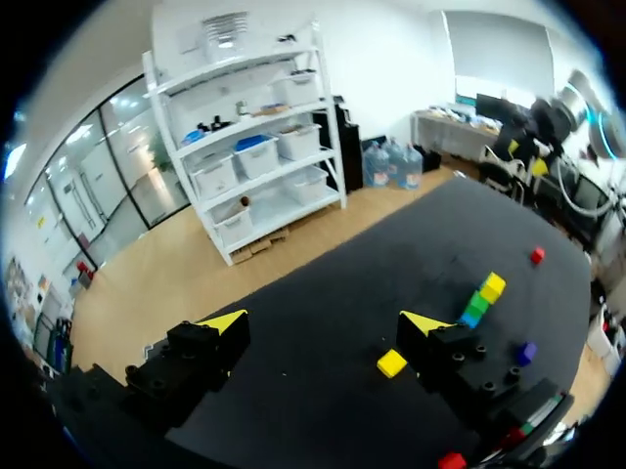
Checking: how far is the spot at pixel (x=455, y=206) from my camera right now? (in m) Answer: 0.523 metres.
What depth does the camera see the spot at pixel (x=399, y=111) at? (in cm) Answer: 202.6 centimetres.
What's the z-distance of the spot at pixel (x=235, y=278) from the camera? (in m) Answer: 1.402 metres.
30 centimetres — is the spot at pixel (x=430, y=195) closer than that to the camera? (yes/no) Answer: No.
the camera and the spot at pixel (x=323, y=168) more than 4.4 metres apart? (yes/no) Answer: No.
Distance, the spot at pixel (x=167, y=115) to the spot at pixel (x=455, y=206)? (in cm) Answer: 186.5 centimetres.
